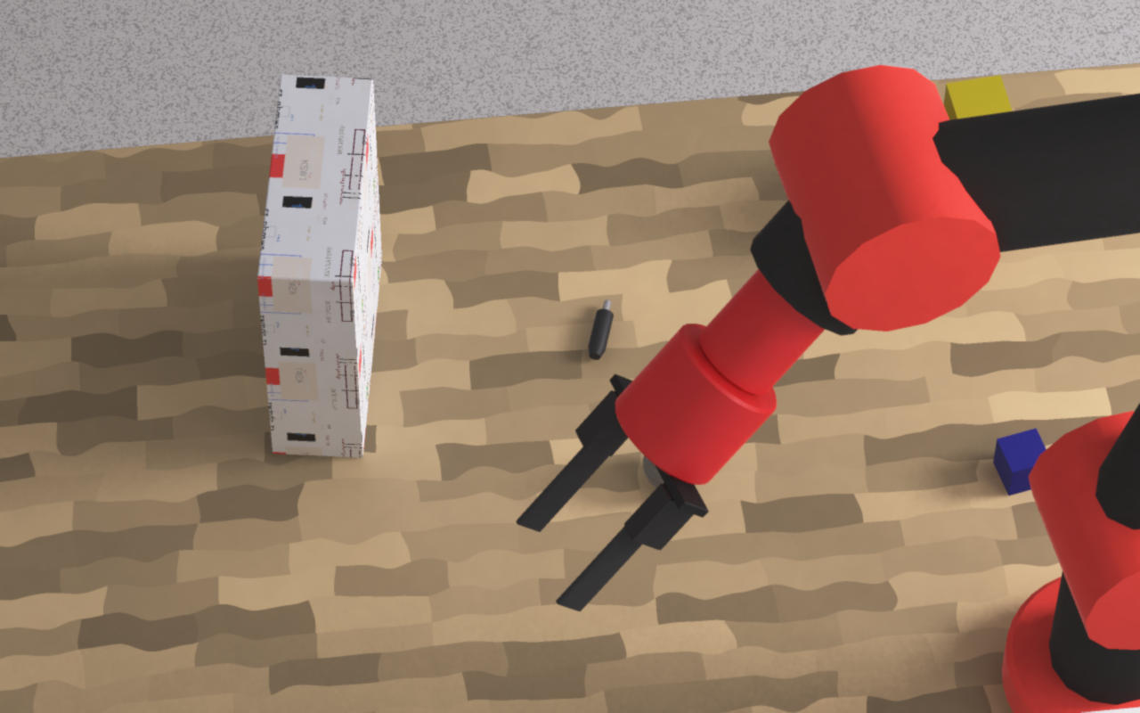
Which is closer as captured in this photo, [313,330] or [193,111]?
[313,330]

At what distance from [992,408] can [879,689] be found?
0.24 m

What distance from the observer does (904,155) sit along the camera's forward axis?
236.5 cm

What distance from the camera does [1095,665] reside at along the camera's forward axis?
2.73 m

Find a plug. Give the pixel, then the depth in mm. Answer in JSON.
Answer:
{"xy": [600, 331], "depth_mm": 2961}

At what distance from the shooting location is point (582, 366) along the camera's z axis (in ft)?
9.71

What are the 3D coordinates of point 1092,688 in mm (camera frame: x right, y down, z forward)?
(333, 211, 2755)

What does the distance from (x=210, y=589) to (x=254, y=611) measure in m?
0.03

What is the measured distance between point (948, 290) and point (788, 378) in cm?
55.9

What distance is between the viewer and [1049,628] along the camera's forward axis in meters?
2.80

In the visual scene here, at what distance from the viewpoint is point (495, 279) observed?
9.848 feet

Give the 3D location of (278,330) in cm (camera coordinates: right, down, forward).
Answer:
(-18.9, -1.7, 279.8)

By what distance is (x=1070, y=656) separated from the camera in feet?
9.01

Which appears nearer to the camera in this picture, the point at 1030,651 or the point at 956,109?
the point at 1030,651

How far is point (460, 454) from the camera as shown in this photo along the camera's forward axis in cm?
291.7

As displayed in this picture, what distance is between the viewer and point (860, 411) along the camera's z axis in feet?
9.64

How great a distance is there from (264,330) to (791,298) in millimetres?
512

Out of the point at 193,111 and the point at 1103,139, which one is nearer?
the point at 1103,139
